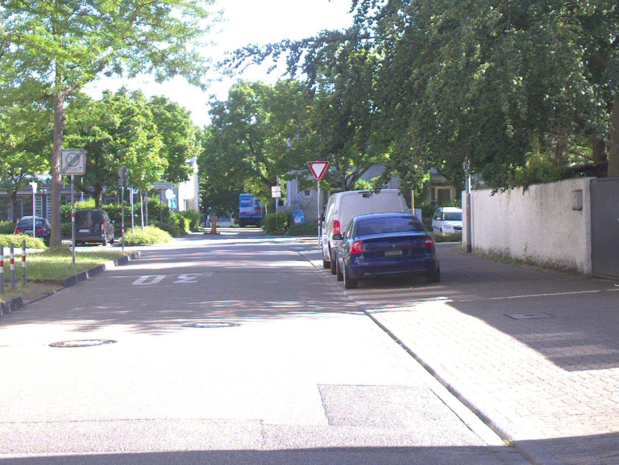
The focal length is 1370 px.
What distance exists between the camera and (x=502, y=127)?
87.6 feet

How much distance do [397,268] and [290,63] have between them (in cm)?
443

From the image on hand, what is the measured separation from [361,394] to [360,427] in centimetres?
172

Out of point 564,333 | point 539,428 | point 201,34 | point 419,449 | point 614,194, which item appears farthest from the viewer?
point 201,34

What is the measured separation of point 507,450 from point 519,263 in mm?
22991

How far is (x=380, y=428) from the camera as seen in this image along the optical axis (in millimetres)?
9752

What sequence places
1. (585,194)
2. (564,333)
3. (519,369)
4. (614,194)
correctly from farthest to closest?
(585,194)
(614,194)
(564,333)
(519,369)

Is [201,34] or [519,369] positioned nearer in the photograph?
[519,369]

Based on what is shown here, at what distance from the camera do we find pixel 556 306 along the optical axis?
783 inches

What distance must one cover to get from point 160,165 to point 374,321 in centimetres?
4954

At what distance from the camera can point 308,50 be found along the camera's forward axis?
23.4 meters

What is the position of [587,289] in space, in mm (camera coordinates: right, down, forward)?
(4605, 935, 22744)

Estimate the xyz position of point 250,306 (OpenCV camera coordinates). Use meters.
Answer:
(-0.94, 1.16, 21.60)

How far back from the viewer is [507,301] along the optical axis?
69.7 ft

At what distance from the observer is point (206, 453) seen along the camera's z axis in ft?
28.5

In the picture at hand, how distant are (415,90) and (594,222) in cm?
436

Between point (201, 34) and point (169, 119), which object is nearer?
point (201, 34)

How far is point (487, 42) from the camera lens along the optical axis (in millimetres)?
21271

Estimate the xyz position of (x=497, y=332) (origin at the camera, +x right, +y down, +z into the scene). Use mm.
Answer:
(2263, 1189, 16488)

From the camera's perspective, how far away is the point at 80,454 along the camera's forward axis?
873 cm

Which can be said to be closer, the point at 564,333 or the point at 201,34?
the point at 564,333

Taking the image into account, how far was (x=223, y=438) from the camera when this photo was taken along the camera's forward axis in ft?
30.2

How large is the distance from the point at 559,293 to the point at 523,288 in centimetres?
157
